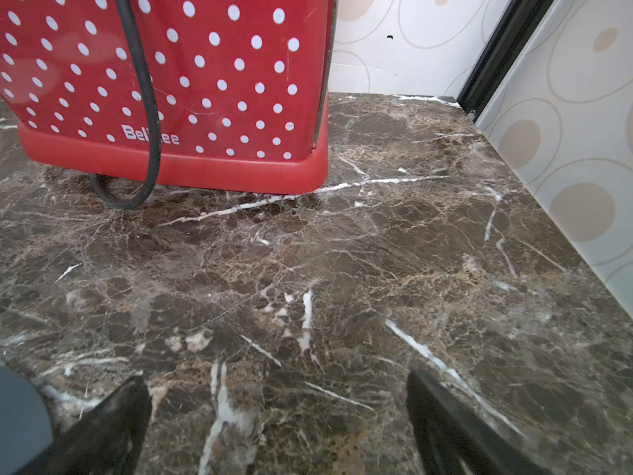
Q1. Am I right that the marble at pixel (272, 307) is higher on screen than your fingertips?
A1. yes

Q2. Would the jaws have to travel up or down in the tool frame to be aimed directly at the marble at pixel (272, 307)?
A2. down

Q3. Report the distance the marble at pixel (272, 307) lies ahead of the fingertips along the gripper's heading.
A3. 3.1in

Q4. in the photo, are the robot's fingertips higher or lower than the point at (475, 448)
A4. higher

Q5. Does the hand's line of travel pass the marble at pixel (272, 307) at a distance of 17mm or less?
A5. no

